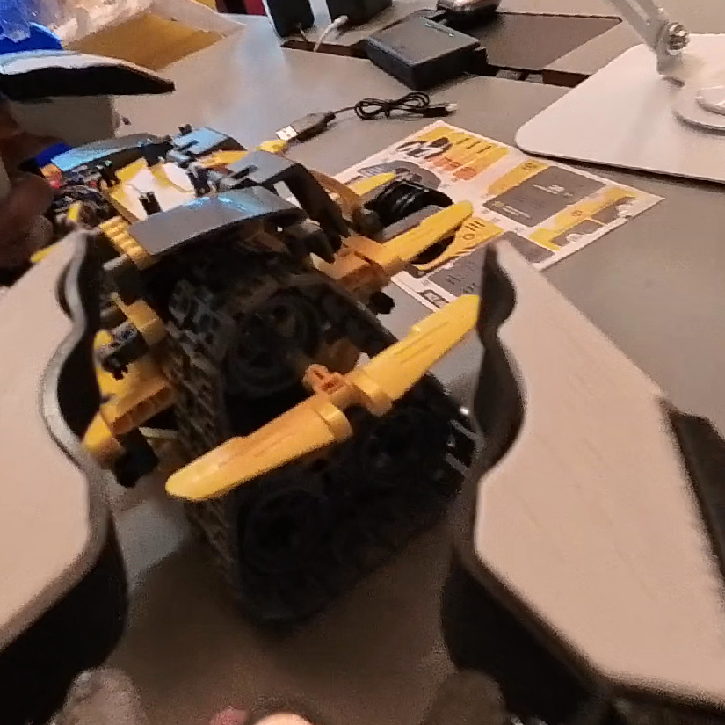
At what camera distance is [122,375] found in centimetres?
21.4

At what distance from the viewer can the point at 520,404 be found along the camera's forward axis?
9.6 cm

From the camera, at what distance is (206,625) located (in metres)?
0.24

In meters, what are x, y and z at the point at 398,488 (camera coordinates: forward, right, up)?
(0.251, 0.011, -0.041)

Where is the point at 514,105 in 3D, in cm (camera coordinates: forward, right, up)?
(48.2, 10.2, 18.0)

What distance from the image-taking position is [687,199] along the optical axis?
1.150 feet

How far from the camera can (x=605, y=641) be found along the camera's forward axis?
6.9 cm

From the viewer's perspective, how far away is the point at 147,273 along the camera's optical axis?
0.701 ft

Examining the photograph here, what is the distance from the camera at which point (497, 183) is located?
1.351ft

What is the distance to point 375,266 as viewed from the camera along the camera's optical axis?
0.24m

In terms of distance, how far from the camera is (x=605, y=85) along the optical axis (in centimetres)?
46.0

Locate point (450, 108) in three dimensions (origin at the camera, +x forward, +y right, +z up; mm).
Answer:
(503, 62, 187)
